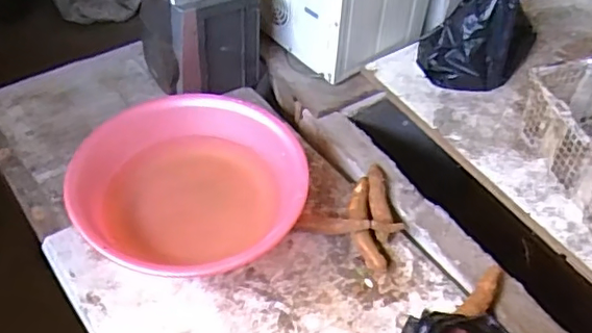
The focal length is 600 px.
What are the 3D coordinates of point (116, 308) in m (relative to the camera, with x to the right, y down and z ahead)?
(-0.303, 0.239, 1.018)

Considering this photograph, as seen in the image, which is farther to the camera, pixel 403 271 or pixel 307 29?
pixel 307 29

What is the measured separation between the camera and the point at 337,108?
53.72 inches

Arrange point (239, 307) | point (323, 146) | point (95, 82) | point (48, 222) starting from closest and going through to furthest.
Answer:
point (239, 307)
point (48, 222)
point (323, 146)
point (95, 82)

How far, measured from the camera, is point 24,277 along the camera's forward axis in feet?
5.976

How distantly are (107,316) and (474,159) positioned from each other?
0.756 metres

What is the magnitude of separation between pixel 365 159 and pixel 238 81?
1.173ft

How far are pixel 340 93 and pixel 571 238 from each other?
580mm

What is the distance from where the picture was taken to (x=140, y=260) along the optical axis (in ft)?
3.530

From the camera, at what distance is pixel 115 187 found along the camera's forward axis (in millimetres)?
1114

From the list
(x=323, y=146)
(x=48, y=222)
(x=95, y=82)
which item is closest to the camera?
(x=48, y=222)

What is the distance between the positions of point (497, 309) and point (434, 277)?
12.0 cm

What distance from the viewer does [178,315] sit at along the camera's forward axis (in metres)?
1.011

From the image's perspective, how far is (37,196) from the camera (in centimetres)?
118.2

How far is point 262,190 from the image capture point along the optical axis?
1173mm

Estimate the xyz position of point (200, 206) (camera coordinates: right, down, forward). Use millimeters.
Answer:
(-182, 77, 1154)

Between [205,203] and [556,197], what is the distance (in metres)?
0.679

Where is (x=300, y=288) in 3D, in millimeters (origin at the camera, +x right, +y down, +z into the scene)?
(8, 215, 1064)

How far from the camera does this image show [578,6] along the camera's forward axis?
5.349ft

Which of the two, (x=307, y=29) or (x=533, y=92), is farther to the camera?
(x=307, y=29)

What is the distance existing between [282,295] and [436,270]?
0.928ft

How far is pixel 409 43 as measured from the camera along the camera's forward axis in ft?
4.779
